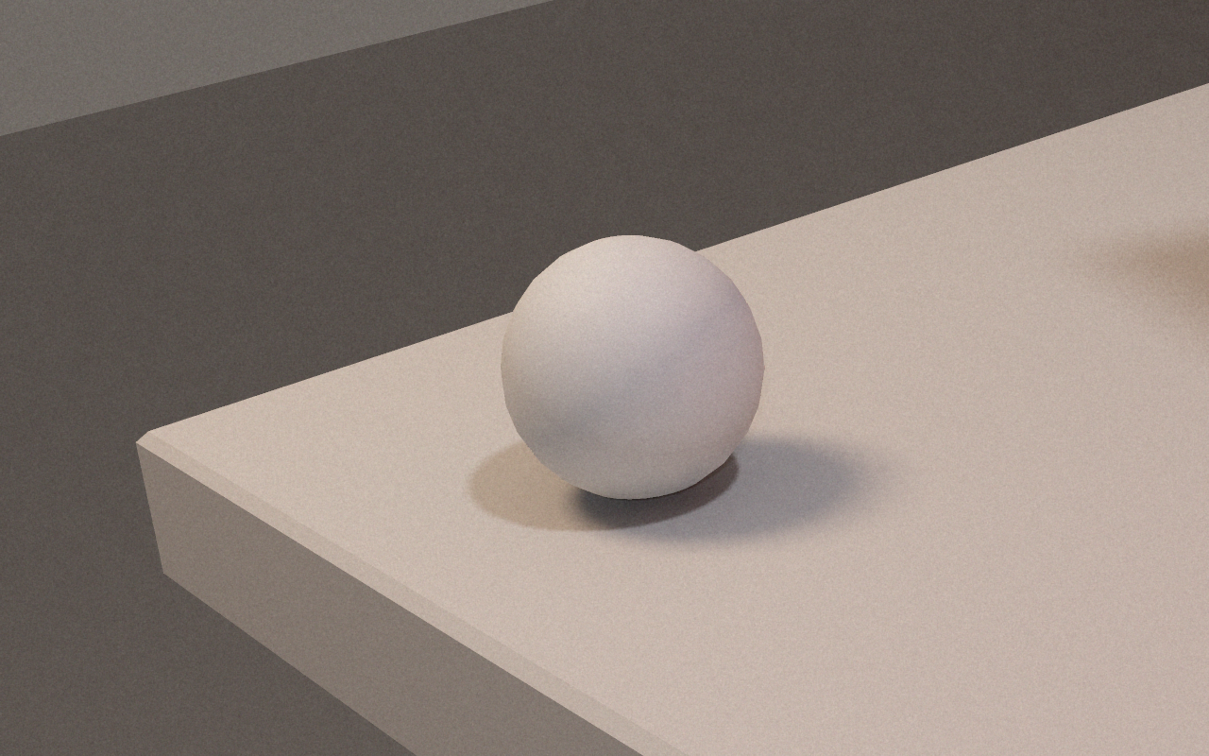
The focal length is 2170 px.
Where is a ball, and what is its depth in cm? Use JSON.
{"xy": [632, 367], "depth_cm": 30.9}
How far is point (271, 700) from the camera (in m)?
2.020
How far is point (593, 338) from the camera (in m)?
0.310
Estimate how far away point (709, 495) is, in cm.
33.0
